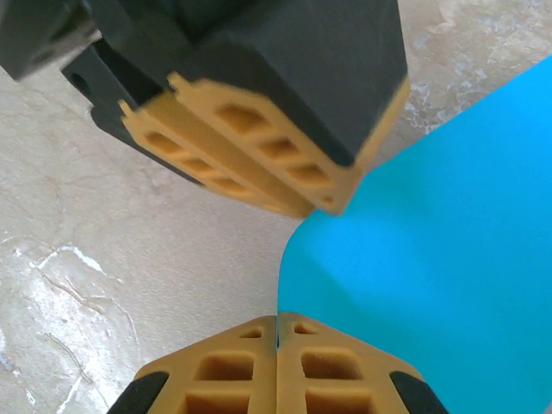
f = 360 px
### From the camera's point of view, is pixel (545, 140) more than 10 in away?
no

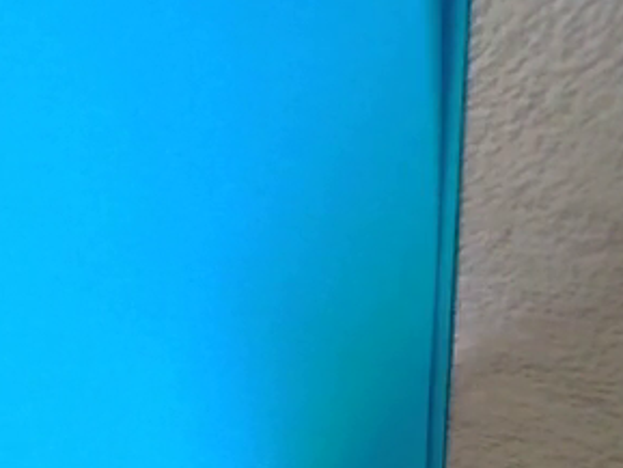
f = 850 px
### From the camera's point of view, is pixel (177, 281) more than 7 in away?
no

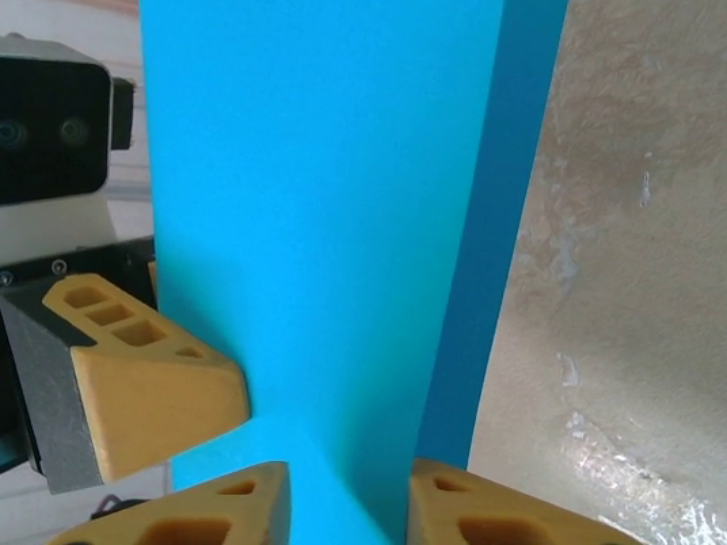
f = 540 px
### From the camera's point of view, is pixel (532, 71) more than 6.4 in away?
no

